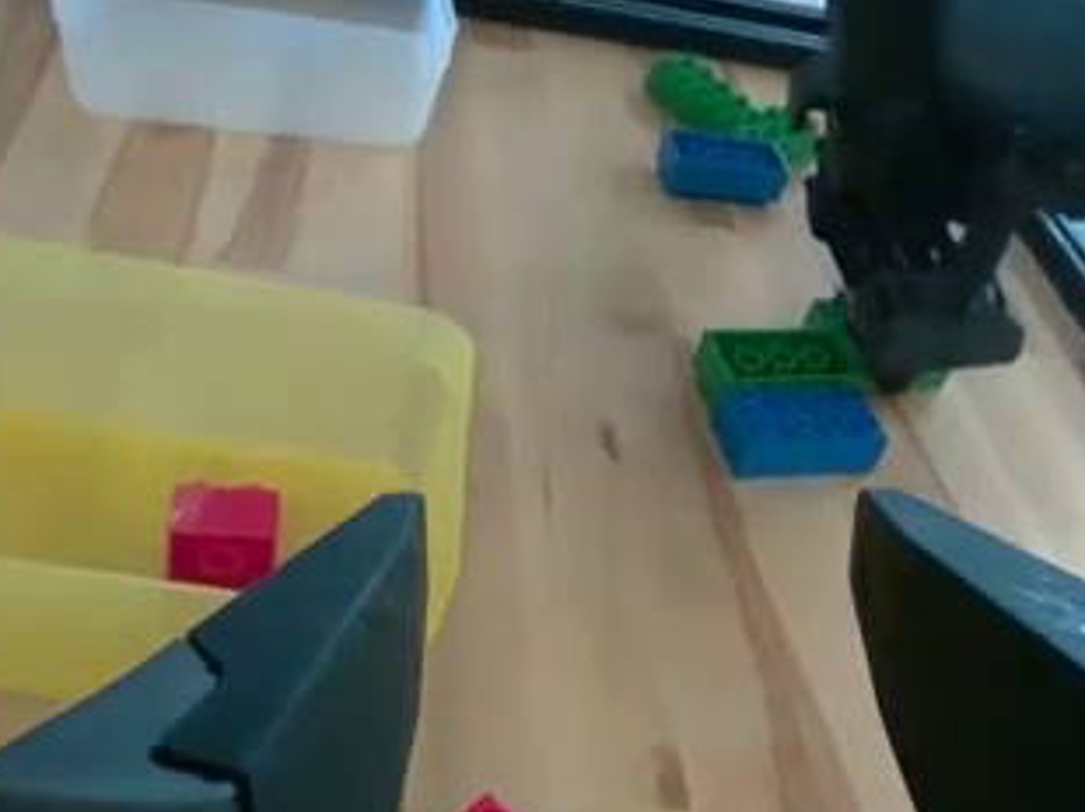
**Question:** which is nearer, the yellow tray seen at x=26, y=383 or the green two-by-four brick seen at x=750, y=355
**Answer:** Closer: the yellow tray

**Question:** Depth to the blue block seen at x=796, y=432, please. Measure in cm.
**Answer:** Looks like 44.9 cm.

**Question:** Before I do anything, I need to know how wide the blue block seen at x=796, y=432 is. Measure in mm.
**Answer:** Best guess: 35 mm.

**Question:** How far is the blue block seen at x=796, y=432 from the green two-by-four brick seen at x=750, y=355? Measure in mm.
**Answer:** My estimate is 45 mm.

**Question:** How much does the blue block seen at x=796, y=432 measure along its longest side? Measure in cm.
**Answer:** It's about 6.7 cm long.

